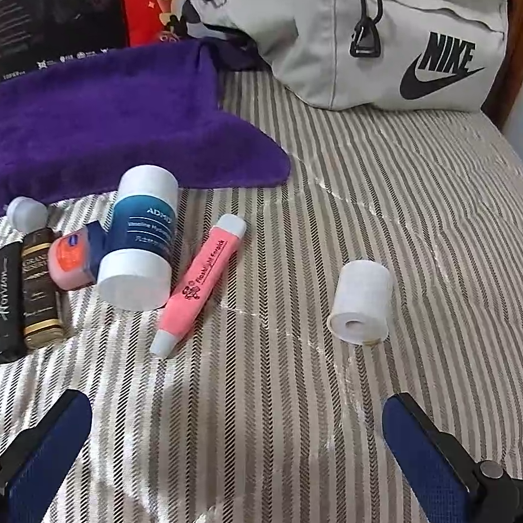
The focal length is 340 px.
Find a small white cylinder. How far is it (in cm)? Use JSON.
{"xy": [362, 304], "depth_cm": 14.6}
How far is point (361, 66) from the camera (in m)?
0.226
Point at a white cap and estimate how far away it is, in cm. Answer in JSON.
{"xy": [133, 279], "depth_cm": 14.7}
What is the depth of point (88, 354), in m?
0.158
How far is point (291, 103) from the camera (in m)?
0.283
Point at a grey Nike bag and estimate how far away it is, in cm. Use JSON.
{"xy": [349, 25], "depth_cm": 20.0}
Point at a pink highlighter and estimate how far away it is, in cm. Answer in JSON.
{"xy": [191, 294], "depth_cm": 16.3}
